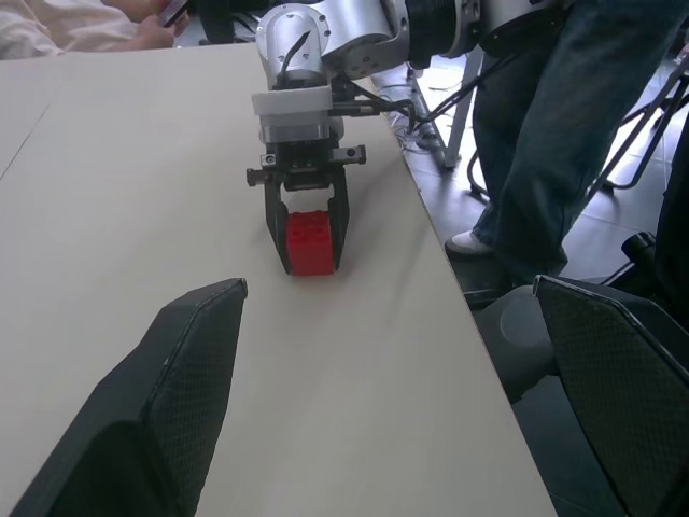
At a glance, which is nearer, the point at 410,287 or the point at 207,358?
the point at 207,358

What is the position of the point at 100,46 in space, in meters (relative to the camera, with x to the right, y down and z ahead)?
(-0.474, -0.416, 0.814)

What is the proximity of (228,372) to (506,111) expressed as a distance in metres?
0.93

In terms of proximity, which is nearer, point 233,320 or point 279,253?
point 233,320

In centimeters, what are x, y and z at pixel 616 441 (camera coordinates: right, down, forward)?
(4.7, 3.2, 7.3)

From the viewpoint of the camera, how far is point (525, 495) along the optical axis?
23.6cm

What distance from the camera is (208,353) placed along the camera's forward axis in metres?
0.08

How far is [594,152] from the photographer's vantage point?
29.57 inches

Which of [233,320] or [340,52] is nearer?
[233,320]

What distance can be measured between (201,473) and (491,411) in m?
0.23

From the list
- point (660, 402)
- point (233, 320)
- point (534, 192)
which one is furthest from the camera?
point (534, 192)

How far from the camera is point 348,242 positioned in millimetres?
358

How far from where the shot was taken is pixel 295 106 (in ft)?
0.90

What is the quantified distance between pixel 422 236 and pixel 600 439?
29.3 cm

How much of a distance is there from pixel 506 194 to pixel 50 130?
758mm

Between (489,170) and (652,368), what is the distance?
986 millimetres

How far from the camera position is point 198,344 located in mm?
72

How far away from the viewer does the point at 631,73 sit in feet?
2.14

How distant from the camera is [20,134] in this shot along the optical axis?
1.602 feet

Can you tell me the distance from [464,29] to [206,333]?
1.114ft

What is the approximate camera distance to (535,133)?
76.9 centimetres

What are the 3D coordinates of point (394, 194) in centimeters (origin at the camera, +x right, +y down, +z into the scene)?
(4.6, -6.2, 39.7)

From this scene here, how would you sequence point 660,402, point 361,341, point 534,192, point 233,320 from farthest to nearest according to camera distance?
point 534,192, point 361,341, point 233,320, point 660,402
